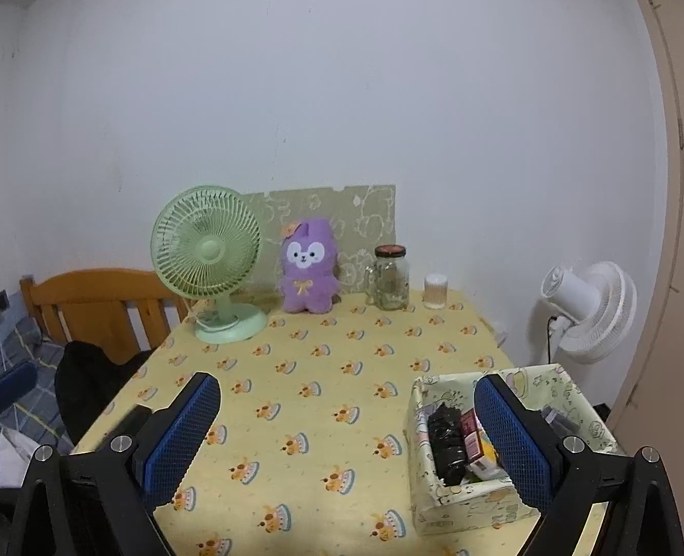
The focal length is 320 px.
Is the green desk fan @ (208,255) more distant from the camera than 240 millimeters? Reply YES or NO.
YES.
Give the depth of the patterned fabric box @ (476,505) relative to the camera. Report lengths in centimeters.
About 19.3 centimeters.
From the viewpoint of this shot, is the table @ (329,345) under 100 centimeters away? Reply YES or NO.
YES.
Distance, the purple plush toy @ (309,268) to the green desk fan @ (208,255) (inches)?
About 10.0 inches.
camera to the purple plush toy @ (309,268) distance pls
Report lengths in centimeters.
About 71.6 centimeters.
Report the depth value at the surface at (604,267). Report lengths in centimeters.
About 64.3 centimeters.
